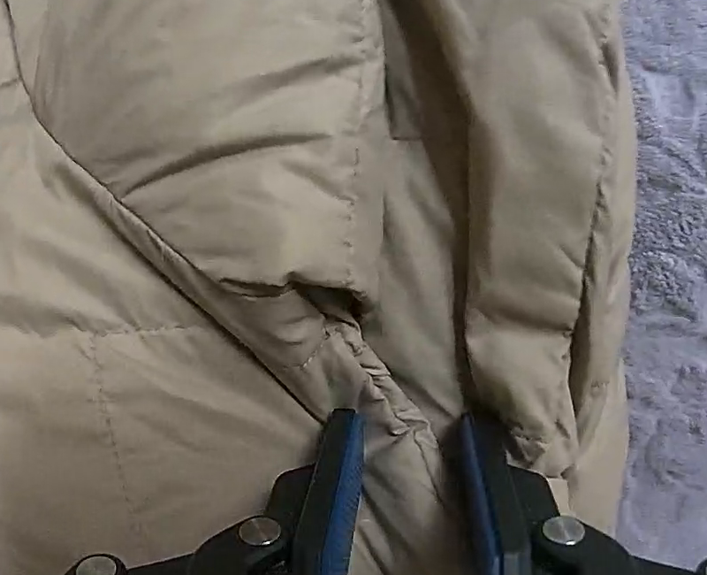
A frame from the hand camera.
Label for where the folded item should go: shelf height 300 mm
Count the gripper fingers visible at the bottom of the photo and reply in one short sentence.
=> There are two gripper fingers.
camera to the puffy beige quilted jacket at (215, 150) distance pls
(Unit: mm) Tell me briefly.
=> I'd say 115 mm.
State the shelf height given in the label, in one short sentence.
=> The shelf height is 300 mm.
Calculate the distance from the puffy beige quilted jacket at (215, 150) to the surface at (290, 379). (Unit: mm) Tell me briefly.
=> Around 52 mm.
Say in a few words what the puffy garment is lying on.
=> A soft, textured fabric surface
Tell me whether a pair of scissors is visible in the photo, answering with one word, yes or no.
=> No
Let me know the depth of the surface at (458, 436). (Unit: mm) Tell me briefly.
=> Estimated at 107 mm.
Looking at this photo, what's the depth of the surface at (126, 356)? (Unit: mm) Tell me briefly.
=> Around 130 mm.
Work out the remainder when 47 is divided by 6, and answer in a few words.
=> The remainder is 5
